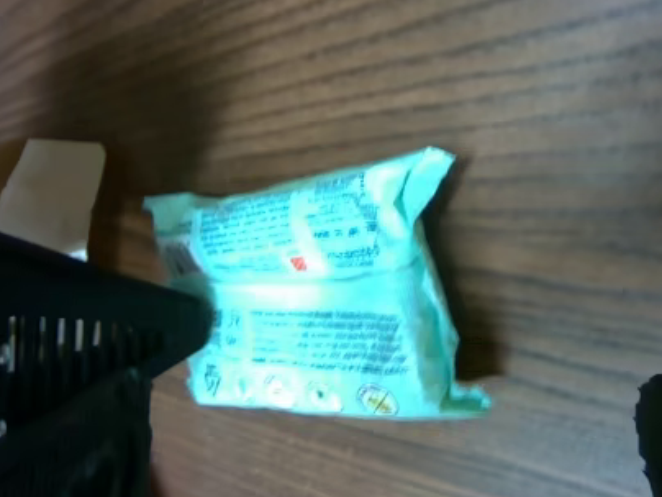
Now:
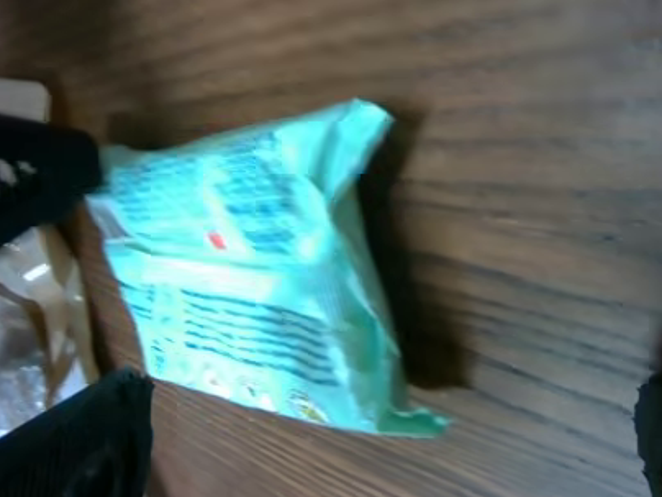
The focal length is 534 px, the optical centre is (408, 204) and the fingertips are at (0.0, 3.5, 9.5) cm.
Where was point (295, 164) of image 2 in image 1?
[382, 196]
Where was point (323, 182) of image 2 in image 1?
[404, 209]
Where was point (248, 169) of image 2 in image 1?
[339, 202]
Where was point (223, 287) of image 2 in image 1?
[300, 303]
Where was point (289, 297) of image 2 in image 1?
[368, 302]
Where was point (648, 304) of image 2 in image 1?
[645, 289]
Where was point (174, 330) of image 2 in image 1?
[241, 349]
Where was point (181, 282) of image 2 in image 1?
[254, 304]
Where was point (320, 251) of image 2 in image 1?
[401, 261]
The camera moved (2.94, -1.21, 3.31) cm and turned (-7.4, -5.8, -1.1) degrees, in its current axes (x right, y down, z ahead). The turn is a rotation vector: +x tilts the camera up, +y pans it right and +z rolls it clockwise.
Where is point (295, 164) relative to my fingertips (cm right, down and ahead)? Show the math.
In image 1: (382, 196)
Lens distortion: small
Corrected for the turn = (382, 196) rotated by (7.4, 5.8, 1.1) degrees = (437, 126)
Parallax in x = 437 - 295 = 142 px
Pixels from centre = 437 - 408 = 29 px
Depth = (focal length · move right - pixels from centre · move ahead) / parallax = (534 · 2.94 - 29 · 3.31) / 142 = (1569.96 - 95.99) / 142 = 1473.97 / 142 = 10.4 cm
Right of the camera = (x - centre x) · depth / focal length = (295 - 408) · 10.4 / 534 = -2.2 cm
Down from the camera = (y - centre y) · depth / focal length = (164 - 204) · 10.4 / 534 = -0.8 cm
Offset = (right, down, depth) - fingertips = (-2.2, -0.8, 10.4) - (0.0, 3.5, 9.5) = (-2.2, -4.3, 0.9) cm
Is that point where the fingertips would close? no
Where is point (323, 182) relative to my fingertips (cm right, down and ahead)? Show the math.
In image 1: (404, 209)
Lens distortion: small
Corrected for the turn = (404, 209) rotated by (7.4, 5.8, 1.1) degrees = (459, 140)
Parallax in x = 459 - 323 = 136 px
Pixels from centre = 459 - 408 = 51 px
Depth = (focal length · move right - pixels from centre · move ahead) / parallax = (534 · 2.94 - 51 · 3.31) / 136 = (1569.96 - 168.81) / 136 = 1401.15 / 136 = 10.3 cm
Right of the camera = (x - centre x) · depth / focal length = (323 - 408) · 10.3 / 534 = -1.6 cm
Down from the camera = (y - centre y) · depth / focal length = (182 - 204) · 10.3 / 534 = -0.4 cm
Offset = (right, down, depth) - fingertips = (-1.6, -0.4, 10.3) - (0.0, 3.5, 9.5) = (-1.6, -3.9, 0.8) cm
Is that point where the fingertips would close? no
